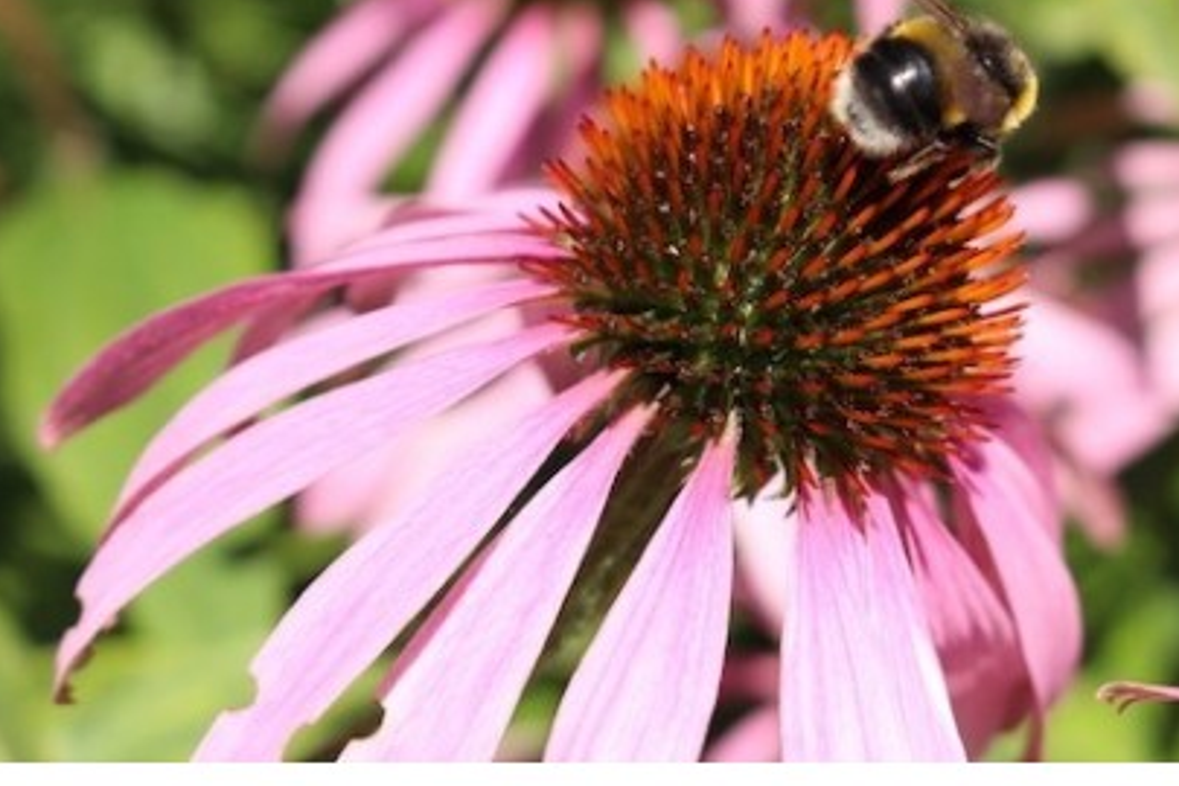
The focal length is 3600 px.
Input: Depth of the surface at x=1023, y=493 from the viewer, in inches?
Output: Roughly 10.5 in.
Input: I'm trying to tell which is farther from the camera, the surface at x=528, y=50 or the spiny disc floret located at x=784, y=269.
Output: The surface at x=528, y=50 is more distant.
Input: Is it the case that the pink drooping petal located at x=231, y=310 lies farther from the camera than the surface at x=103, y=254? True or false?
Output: false
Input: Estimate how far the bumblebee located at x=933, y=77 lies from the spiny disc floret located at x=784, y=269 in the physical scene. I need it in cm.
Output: Best guess: 1.8 cm.
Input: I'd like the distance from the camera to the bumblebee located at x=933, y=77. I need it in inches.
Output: 10.1 in.
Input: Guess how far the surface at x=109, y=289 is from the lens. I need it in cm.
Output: 33.8 cm from the camera.
